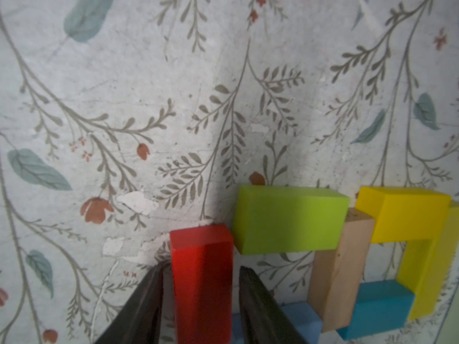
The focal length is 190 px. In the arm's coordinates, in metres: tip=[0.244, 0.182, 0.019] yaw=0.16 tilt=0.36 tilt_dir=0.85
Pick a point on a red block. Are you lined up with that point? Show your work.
Red block: at (201, 291)
Spot straight below the gripper: (204, 278)
Error right in the picture ≈ -0.003 m
Error up in the picture ≈ -0.001 m
Picture right, in the arm's axes = (cos(yaw), sin(yaw)) = (cos(0.16), sin(0.16)) = (0.987, 0.159)
Picture up, in the arm's axes = (-sin(yaw), cos(yaw)) = (-0.159, 0.987)
Move = error right × picture right + error up × picture up = -0.003 × (0.987, 0.159) + (-0.001) × (-0.159, 0.987) = (-0.003, -0.001) m
Target = tip + move = (0.244, 0.182) + (-0.003, -0.001) = (0.241, 0.181) m
Length of the move = √((-0.003)² + (-0.001)²) = 0.003 m
Lined up (within 0.02 m)? 0.003 < 0.02, so yes
